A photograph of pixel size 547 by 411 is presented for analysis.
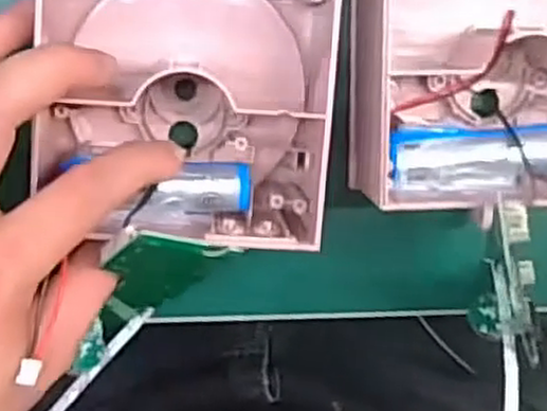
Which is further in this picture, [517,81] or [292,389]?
[292,389]

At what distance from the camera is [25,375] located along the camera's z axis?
0.778 feet

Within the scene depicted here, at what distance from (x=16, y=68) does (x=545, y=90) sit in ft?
0.640

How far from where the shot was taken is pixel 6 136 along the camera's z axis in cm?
23.3

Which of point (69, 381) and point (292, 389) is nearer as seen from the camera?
point (69, 381)

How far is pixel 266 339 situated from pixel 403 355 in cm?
8.4

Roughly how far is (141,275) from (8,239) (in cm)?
9.0

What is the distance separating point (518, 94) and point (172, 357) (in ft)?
0.899

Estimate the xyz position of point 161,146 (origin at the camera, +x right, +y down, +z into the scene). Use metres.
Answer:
(-0.040, -0.021, 0.274)

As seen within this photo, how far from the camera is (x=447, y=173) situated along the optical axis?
0.290 meters

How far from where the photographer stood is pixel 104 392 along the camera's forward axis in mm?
453

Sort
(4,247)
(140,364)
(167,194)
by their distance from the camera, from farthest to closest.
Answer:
(140,364) > (167,194) > (4,247)

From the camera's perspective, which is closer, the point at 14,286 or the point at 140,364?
the point at 14,286

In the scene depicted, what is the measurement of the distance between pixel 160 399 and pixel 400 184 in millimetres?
251

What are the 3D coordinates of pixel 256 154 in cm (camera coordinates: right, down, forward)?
(-0.7, -2.0, 30.1)

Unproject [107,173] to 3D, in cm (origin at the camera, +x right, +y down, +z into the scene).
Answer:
(-5.5, -1.1, 25.3)

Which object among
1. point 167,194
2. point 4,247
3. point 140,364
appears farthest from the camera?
point 140,364

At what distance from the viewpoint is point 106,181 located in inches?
9.88

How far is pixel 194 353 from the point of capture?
48.9 cm

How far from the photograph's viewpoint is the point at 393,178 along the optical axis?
0.286 m

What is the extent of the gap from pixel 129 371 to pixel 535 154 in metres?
0.279

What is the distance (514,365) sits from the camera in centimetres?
30.3

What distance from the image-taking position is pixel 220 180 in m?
0.281
